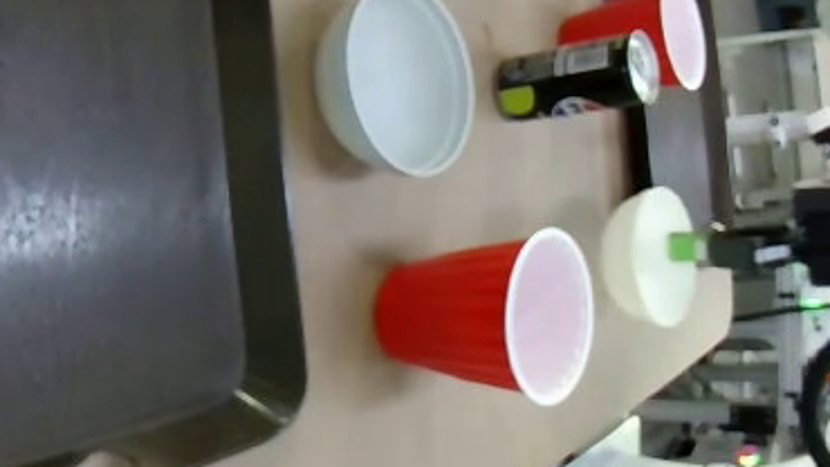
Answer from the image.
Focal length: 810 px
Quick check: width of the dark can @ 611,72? About 4.6 cm.
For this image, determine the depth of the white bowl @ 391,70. About 49.3 cm.
